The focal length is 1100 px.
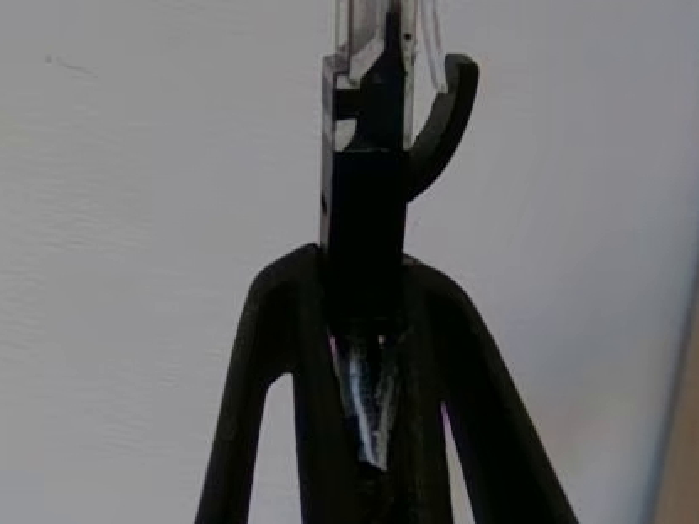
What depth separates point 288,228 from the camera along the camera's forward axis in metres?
0.377

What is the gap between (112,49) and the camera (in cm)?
34.1

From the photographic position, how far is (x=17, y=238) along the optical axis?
0.327m

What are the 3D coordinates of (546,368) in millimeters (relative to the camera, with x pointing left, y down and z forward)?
(-75, 42, 434)

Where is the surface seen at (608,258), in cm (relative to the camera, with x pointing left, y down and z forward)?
(-10.2, 0.0, 45.0)

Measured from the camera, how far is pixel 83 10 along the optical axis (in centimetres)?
33.5

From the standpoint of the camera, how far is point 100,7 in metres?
0.338

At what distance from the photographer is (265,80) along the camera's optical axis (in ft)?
1.207

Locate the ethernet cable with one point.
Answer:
(383, 76)

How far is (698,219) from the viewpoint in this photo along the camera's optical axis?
1.578 ft

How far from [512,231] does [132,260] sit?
0.503 ft

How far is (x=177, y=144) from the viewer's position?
13.90 inches
